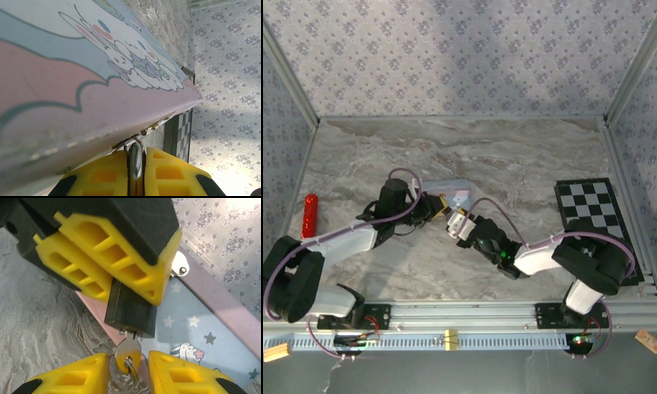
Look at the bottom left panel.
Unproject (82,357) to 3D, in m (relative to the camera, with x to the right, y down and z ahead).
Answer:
(-0.050, 0.064, 0.182)

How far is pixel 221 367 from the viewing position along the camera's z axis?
10.3 centimetres

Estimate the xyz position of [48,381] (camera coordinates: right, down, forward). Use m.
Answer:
(-0.030, 0.031, 0.063)

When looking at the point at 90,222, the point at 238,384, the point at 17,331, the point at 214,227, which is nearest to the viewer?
the point at 90,222

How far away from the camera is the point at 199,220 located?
1.763ft

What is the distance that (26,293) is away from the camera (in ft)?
0.645

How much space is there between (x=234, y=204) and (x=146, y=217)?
54.0cm

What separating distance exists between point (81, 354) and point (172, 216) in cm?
15.8

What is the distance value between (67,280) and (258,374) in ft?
0.385

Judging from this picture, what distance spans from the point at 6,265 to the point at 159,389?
22.4cm

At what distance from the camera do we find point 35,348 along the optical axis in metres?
0.165

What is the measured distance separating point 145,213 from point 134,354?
0.070 meters

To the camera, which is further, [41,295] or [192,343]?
[41,295]

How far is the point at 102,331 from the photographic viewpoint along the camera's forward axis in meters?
0.214

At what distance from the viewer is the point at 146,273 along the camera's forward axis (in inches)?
2.89

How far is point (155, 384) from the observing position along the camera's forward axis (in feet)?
0.256

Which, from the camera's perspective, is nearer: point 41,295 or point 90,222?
point 90,222

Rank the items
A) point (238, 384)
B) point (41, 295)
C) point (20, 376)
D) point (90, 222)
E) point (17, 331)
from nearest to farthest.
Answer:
point (90, 222) → point (238, 384) → point (20, 376) → point (17, 331) → point (41, 295)

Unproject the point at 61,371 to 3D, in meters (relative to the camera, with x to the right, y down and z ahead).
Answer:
(-0.028, 0.031, 0.071)

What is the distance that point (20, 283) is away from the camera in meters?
0.201

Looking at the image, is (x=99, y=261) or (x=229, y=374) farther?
(x=229, y=374)

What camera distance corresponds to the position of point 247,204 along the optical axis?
454 millimetres
